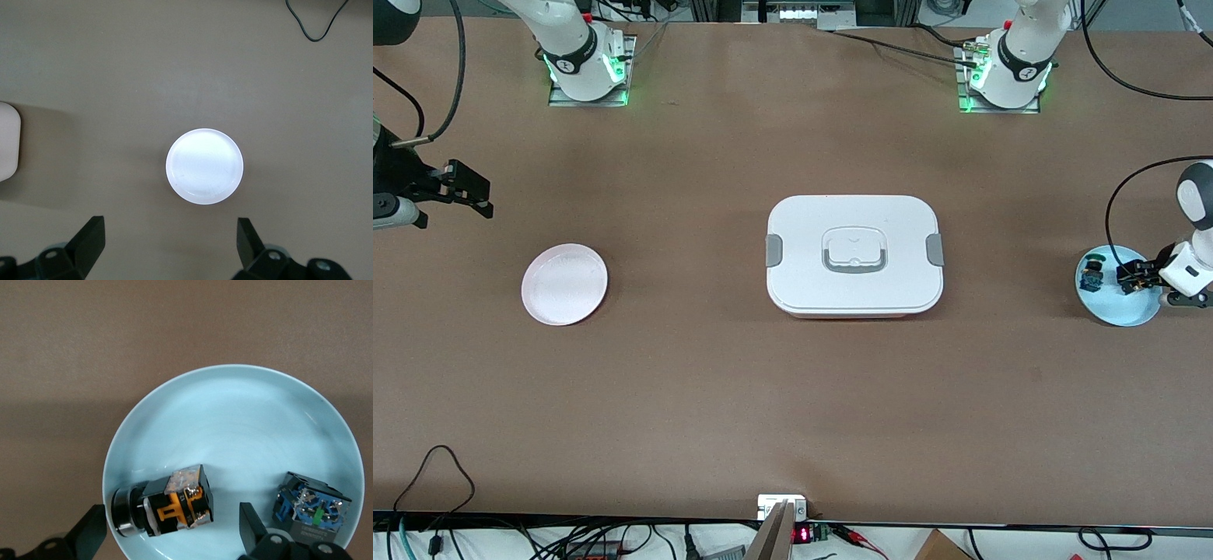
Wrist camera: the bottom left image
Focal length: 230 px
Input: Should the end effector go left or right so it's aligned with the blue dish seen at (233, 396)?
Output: right
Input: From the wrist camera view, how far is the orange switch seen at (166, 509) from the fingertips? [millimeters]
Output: 19 mm
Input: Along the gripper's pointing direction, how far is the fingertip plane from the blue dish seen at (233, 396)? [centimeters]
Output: 0.9 cm
